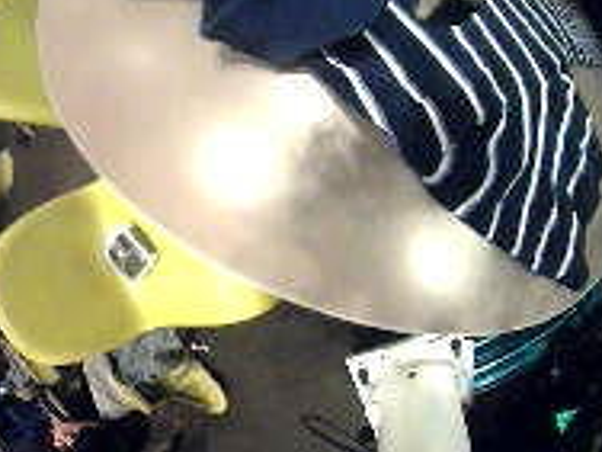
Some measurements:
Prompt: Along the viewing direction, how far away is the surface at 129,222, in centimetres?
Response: about 54.8 cm

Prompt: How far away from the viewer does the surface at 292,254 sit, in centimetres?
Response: about 16.7 cm

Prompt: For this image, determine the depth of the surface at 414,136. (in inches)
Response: about 4.8 in

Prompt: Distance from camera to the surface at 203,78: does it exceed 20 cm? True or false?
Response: false

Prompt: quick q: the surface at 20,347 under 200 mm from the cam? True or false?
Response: false

